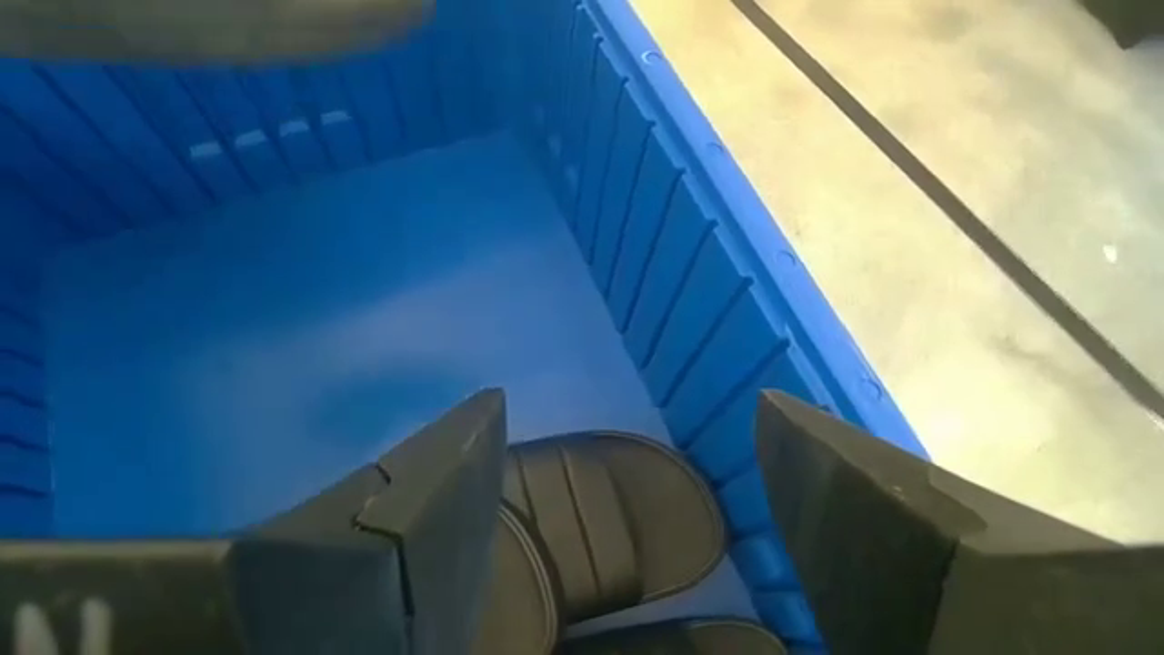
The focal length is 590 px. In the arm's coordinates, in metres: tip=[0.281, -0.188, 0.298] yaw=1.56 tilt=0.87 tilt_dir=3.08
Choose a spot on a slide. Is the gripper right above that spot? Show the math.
Slide: pixel (601, 501)
Where the gripper would land: (568, 586)
Error right in the picture ≈ 0.015 m
Error up in the picture ≈ 0.038 m
Picture right, in the arm's axes = (cos(yaw), sin(yaw)) = (cos(1.56), sin(1.56)) = (0.011, 1.000)
Picture up, in the arm's axes = (-sin(yaw), cos(yaw)) = (-1.000, 0.011)
Move = error right × picture right + error up × picture up = 0.015 × (0.011, 1.000) + 0.038 × (-1.000, 0.011) = (-0.038, 0.015) m
Target = tip + move = (0.281, -0.188) + (-0.038, 0.015) = (0.243, -0.173) m
Length of the move = √((-0.038)² + 0.015²) = 0.041 m
Lined up (within 0.02 m)? 0.041 ≥ 0.02, so no
